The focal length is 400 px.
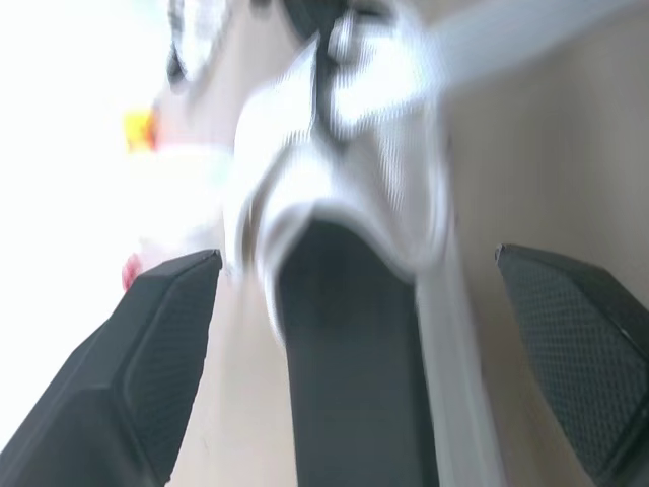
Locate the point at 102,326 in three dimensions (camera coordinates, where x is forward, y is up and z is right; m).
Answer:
(0.064, -0.013, -0.037)

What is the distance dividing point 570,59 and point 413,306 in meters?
0.090

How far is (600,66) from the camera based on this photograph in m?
0.114

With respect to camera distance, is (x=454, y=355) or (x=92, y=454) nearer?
(x=92, y=454)

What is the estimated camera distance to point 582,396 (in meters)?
0.069

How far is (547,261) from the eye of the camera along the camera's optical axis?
0.082m

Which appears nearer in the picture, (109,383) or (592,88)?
(109,383)

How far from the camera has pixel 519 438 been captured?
4.14 inches

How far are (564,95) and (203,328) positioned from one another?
122 millimetres

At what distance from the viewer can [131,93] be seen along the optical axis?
2.647 ft

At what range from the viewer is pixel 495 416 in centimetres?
11.1

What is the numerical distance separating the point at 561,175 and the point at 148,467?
0.123 m

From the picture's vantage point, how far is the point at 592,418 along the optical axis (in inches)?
2.61

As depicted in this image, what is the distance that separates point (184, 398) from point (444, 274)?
0.287ft

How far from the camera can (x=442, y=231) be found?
5.20 inches

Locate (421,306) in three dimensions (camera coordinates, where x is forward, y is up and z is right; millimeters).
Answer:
(128, -20, 30)

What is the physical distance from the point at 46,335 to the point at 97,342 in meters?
0.663

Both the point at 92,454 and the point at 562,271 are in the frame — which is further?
the point at 562,271

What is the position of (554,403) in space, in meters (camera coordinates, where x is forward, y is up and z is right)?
(0.076, -0.031, 0.044)

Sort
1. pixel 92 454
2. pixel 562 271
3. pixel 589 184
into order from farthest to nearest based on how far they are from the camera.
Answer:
pixel 589 184 > pixel 562 271 > pixel 92 454

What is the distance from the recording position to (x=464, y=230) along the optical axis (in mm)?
131

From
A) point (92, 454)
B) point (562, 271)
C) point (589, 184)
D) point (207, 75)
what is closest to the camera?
point (92, 454)
